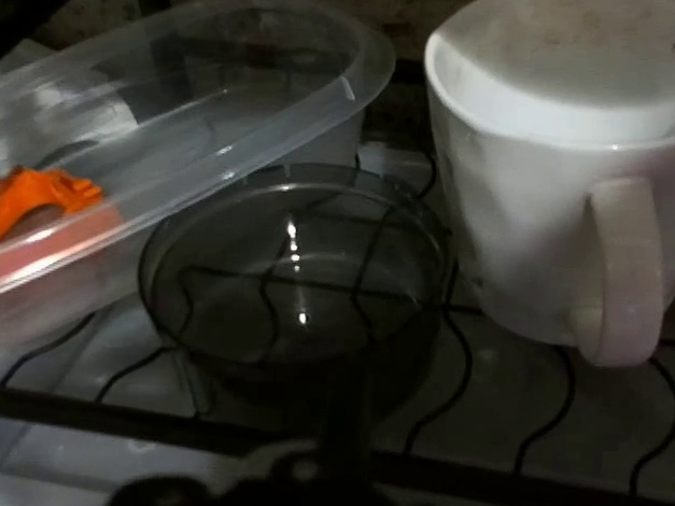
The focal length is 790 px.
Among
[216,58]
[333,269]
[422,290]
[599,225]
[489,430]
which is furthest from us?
[216,58]

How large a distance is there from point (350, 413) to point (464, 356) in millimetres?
160

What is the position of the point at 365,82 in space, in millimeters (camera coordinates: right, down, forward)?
(12, -67, 316)

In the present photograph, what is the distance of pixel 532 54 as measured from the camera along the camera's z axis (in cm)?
29.2

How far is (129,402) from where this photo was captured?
0.958 feet

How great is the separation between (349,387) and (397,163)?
0.263m

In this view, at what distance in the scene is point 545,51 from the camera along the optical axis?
29.1 centimetres

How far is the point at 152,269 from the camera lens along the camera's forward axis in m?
0.281

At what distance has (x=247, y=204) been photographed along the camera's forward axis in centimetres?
31.0

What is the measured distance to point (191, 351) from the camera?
0.248 metres

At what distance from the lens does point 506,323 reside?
280mm

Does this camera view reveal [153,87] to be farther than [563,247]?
Yes

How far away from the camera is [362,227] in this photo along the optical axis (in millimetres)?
321

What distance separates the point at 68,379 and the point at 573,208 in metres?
0.200

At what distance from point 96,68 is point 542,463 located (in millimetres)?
295

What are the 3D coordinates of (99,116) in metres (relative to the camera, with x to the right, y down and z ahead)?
(-0.122, -0.070, 0.431)

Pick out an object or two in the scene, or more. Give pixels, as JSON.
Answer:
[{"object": "smoked-glass bowl", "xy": [295, 282]}]

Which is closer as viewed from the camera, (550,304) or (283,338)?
(550,304)
